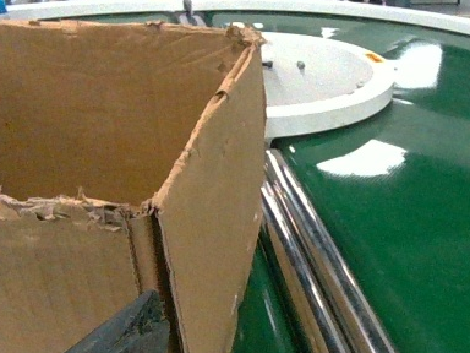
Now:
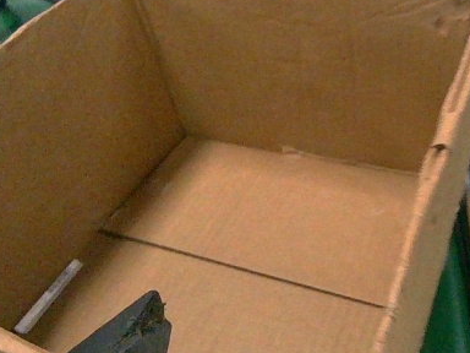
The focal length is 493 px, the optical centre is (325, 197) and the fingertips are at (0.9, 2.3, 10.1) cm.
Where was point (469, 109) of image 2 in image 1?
[245, 81]
